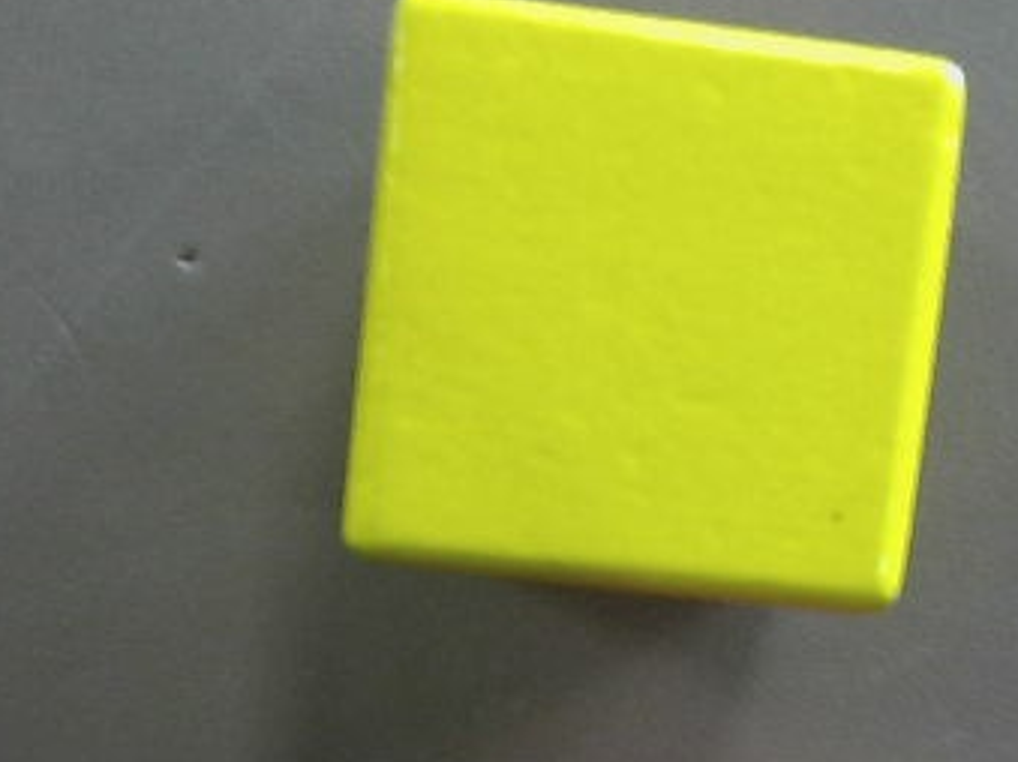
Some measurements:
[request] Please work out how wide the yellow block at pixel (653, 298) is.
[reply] 5cm
